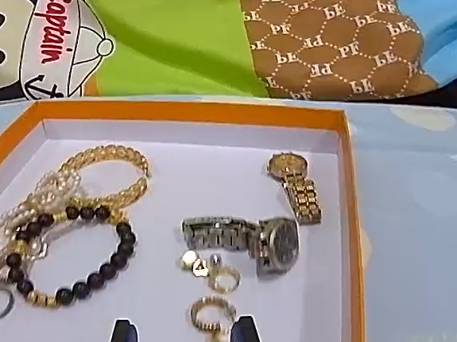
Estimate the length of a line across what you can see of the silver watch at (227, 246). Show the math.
Physical size ≈ 5.3 cm
Edges: (189, 246), (298, 246)
Size in the image = 298 − 189 = 109 px
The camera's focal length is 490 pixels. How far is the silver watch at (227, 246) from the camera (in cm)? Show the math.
Depth = focal length × physical size ÷ size in the image = 490 × 5.3 ÷ 109 = 23.8 cm
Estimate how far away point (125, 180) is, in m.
0.287
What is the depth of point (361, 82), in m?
0.359
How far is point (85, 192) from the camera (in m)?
0.280
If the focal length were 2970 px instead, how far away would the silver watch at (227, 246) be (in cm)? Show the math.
Depth = focal length × physical size ÷ size in the image = 2970 × 5.3 ÷ 109 = 144.4 cm
